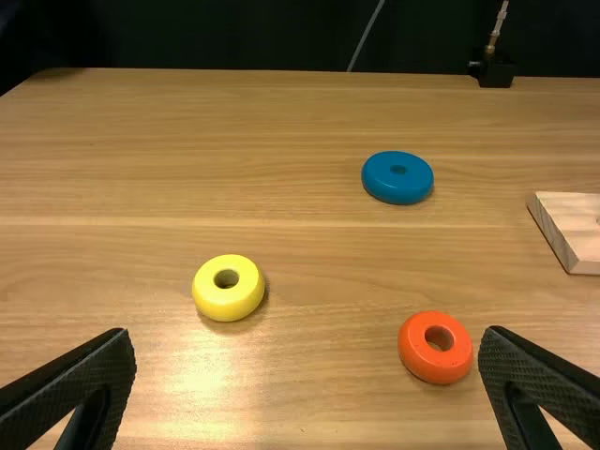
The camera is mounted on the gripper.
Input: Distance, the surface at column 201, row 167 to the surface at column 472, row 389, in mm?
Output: 301 millimetres.
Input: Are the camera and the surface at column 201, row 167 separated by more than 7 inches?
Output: Yes.
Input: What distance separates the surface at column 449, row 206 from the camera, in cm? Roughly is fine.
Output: 33 centimetres.
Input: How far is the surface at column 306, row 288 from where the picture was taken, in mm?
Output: 262 millimetres.
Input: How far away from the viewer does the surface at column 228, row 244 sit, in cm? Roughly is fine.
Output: 29 centimetres.
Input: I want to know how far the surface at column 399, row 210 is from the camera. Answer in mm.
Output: 328 millimetres.
